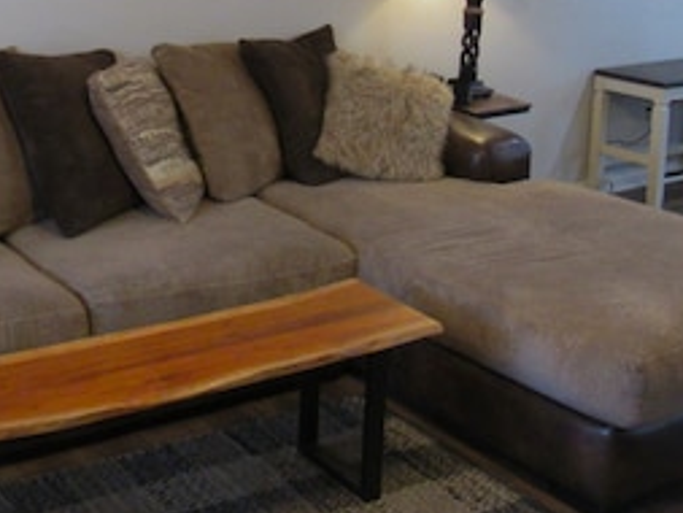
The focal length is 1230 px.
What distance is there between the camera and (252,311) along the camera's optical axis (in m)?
3.00

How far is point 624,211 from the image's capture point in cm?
400

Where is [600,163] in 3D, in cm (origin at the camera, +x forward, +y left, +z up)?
(573, -116, 43)

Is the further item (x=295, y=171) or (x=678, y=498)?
(x=295, y=171)

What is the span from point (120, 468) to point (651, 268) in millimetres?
1528

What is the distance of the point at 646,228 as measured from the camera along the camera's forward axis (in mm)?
3837

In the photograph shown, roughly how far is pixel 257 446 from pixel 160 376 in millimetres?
755

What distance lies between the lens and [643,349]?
3000 millimetres

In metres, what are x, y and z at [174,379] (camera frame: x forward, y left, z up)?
(2.62, 0.36, -0.26)

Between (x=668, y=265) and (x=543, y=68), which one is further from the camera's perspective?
(x=543, y=68)

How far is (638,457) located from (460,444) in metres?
0.54

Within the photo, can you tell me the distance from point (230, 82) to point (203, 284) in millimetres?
972

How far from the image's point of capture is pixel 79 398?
249cm

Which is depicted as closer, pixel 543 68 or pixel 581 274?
pixel 581 274

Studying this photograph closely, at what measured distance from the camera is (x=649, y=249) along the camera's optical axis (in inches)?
143

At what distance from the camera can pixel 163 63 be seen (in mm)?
3918

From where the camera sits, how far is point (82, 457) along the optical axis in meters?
3.20

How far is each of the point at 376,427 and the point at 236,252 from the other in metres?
0.68

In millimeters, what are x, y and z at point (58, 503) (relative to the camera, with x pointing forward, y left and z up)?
(2970, 686, -597)

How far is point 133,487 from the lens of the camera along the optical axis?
3.07m

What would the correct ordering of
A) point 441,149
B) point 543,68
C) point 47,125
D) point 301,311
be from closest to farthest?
1. point 301,311
2. point 47,125
3. point 441,149
4. point 543,68

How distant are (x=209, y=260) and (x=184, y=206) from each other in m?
0.35

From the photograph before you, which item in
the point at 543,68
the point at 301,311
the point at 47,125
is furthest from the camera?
the point at 543,68
